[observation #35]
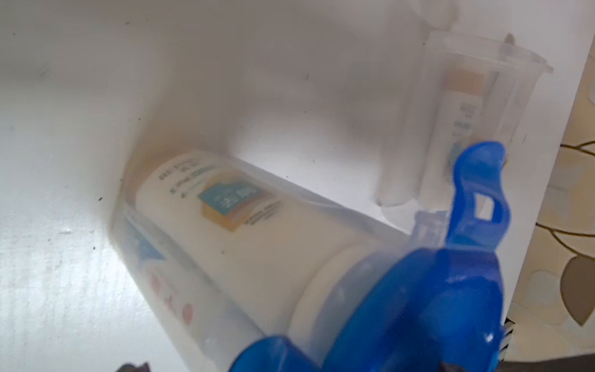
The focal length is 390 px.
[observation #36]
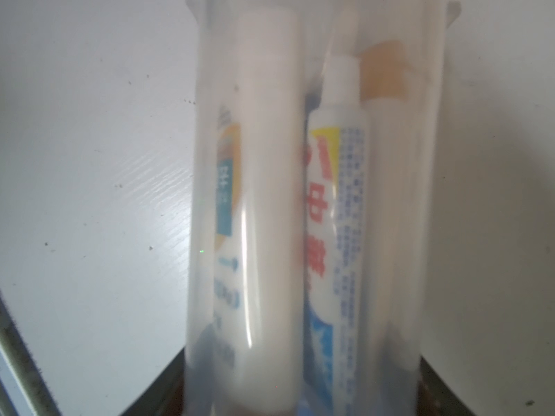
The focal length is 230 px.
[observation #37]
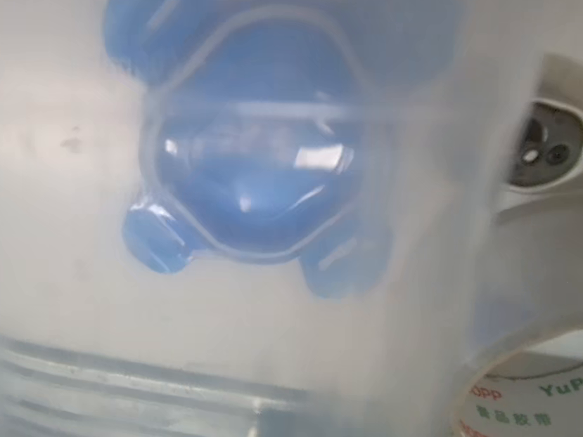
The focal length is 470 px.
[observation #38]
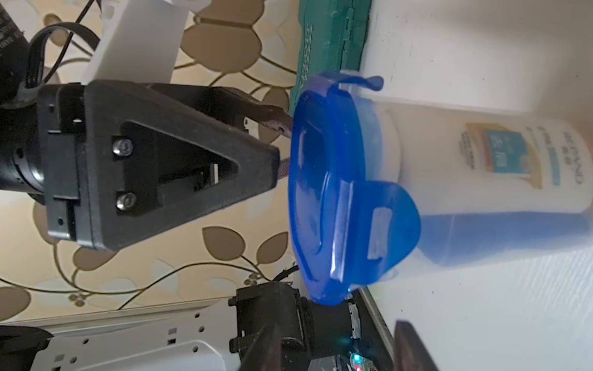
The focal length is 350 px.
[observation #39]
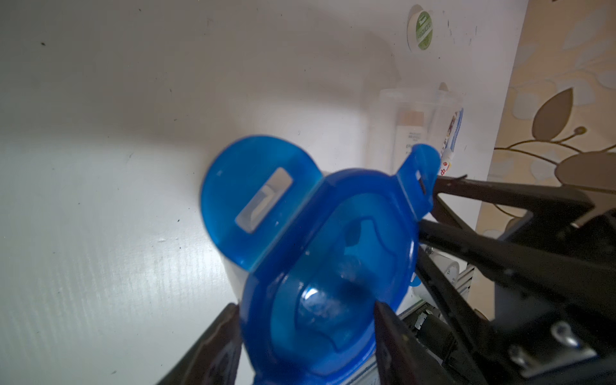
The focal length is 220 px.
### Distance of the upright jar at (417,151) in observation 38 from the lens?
around 118 millimeters

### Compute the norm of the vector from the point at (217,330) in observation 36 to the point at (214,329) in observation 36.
around 3 millimeters

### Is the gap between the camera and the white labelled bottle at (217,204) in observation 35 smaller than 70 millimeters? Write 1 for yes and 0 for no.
0

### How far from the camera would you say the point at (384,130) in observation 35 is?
around 300 millimeters

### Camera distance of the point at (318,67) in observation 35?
around 236 millimeters

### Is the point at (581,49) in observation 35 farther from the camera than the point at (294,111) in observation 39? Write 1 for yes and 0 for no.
1

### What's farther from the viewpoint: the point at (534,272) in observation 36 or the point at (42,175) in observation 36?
the point at (42,175) in observation 36

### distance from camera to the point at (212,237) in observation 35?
around 134 millimeters

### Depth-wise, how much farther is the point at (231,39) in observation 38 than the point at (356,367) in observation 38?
around 149 millimeters

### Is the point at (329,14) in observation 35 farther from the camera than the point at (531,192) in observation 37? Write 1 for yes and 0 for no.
1

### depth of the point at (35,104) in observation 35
around 145 millimeters

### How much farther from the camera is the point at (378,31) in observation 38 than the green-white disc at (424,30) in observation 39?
85 millimeters

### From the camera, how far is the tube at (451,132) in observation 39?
around 389 millimeters

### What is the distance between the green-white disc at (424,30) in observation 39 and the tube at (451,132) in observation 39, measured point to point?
around 176 millimeters

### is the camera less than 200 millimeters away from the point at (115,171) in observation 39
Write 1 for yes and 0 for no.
1

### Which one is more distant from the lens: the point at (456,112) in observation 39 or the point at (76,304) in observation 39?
the point at (456,112) in observation 39

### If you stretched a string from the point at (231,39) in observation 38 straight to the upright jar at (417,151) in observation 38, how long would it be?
around 517 millimeters

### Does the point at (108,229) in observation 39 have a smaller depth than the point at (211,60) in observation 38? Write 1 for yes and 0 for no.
1

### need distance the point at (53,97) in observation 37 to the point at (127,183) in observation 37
around 36 millimeters

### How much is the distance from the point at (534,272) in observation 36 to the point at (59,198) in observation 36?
around 276 millimeters

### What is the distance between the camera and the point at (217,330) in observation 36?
around 121 millimeters

